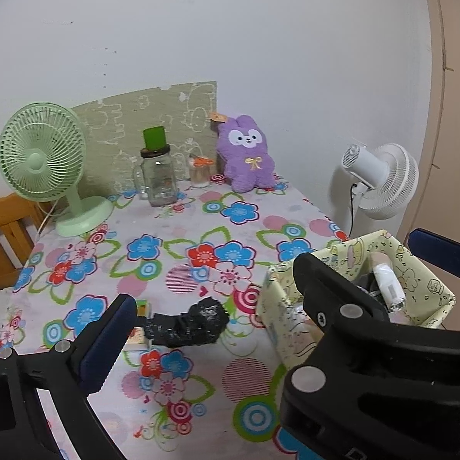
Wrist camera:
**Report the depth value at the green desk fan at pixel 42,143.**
Approx. 12.3 inches.

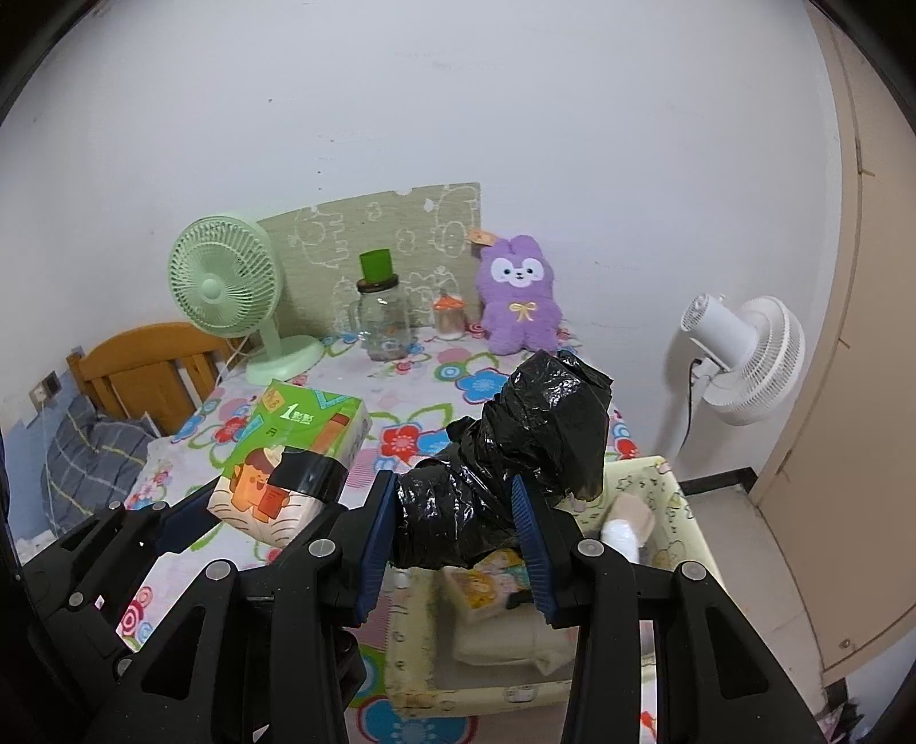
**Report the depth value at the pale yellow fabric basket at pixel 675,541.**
Approx. 7.6 inches.

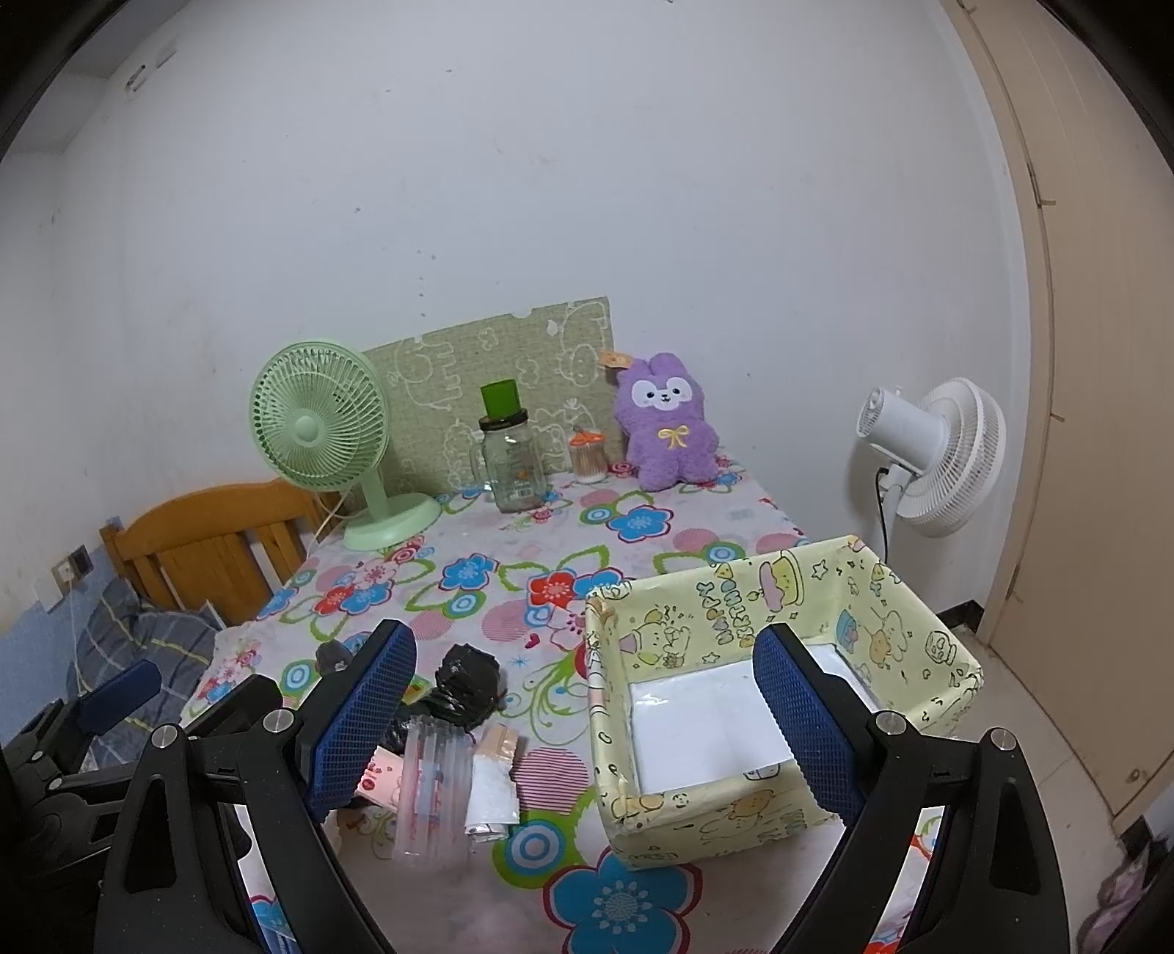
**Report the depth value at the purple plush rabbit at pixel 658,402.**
Approx. 25.3 inches.

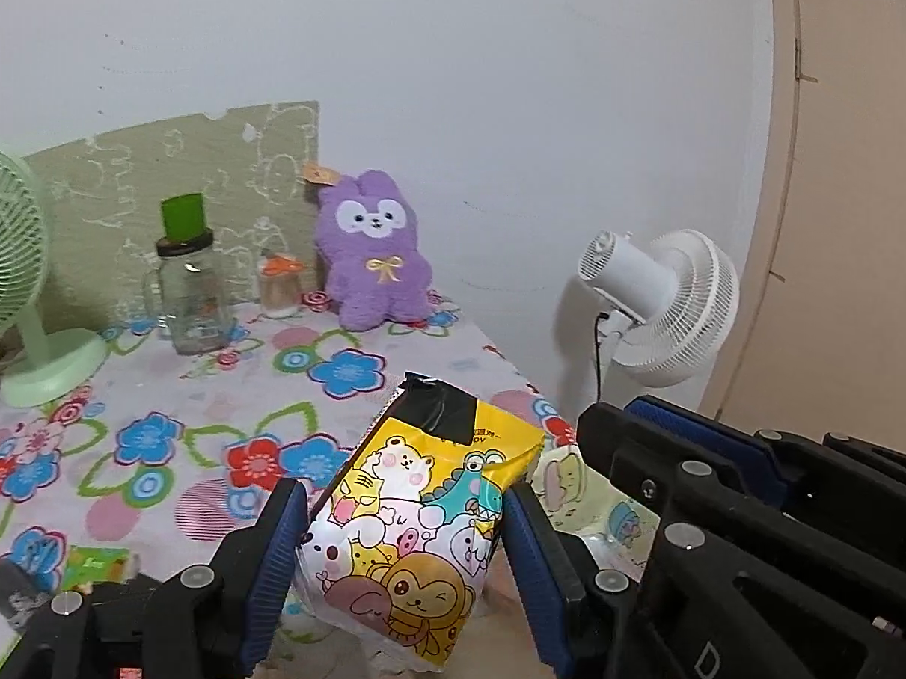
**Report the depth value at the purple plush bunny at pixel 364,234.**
Approx. 21.8 inches.

